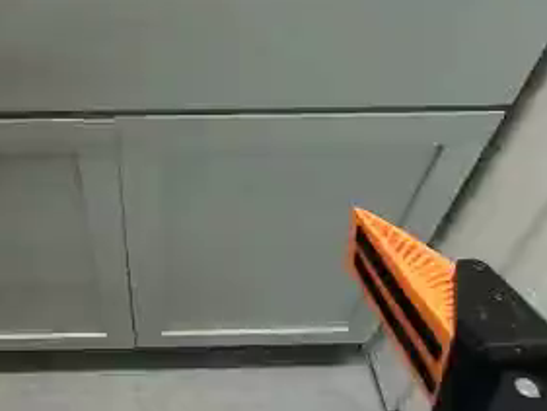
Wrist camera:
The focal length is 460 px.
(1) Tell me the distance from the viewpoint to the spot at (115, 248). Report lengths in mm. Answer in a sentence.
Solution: The camera sees the spot at (115, 248) at a depth of 583 mm.
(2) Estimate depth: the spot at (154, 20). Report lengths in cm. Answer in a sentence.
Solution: From the viewpoint of this photo, the spot at (154, 20) is 38.1 cm away.
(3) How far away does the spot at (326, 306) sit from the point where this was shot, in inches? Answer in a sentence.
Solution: The spot at (326, 306) appears at a camera distance of 31.2 in.
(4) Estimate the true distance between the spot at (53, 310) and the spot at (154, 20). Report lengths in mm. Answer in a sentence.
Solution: A straight line from the spot at (53, 310) to the spot at (154, 20) would be 496 mm long.
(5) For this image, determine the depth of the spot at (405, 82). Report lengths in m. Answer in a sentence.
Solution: The estimated depth of the spot at (405, 82) from the camera is 0.484 m.
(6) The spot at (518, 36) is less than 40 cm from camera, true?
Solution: no
